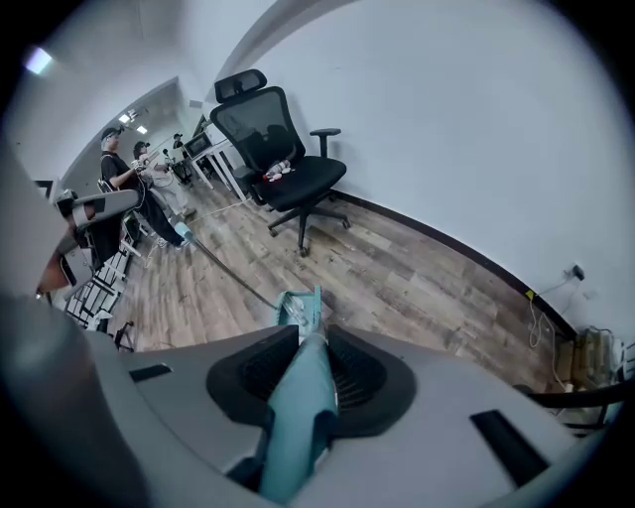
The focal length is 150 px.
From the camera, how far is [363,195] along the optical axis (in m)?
1.11

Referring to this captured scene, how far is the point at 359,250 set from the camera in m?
0.97

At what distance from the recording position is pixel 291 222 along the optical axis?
1.30m

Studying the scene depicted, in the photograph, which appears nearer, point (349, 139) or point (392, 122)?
point (392, 122)

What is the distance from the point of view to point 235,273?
1108 mm

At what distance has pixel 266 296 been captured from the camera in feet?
3.05

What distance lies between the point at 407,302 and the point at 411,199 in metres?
0.62

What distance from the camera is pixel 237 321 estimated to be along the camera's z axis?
86.0 centimetres

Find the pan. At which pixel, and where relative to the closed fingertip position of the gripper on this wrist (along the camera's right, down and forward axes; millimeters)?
[297, 308], offset (-103, 264, 714)

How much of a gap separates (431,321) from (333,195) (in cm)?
122.3

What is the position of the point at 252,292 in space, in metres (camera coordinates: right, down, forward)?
(-0.278, 0.172, 0.610)

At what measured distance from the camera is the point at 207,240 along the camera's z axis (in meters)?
1.51

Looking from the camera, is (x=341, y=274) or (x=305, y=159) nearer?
(x=341, y=274)

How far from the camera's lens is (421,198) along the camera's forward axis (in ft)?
2.53

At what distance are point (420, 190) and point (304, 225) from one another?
2.593 feet

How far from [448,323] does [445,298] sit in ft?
0.47

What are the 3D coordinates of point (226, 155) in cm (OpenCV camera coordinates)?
(-162.5, -177.0, 218.5)
